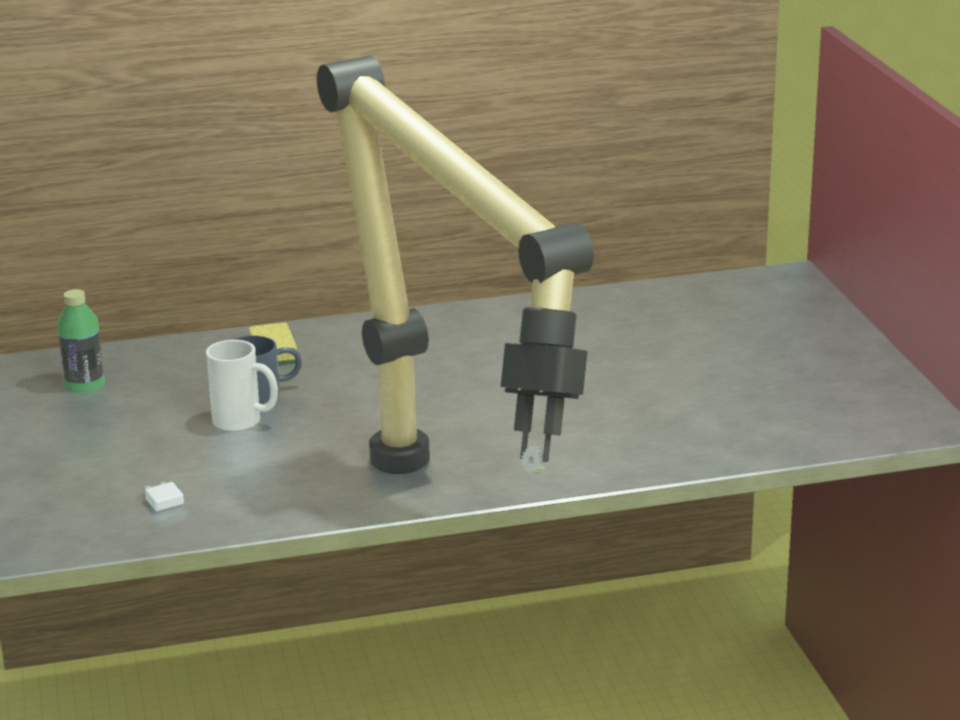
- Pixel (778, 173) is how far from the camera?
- About 585 centimeters from the camera.
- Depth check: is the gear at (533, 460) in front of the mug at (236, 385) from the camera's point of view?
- Yes
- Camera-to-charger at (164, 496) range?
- The charger at (164, 496) sits about 269 centimeters away.
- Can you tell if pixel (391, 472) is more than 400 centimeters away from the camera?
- No
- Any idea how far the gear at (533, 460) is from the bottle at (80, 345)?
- 86 centimeters or so.
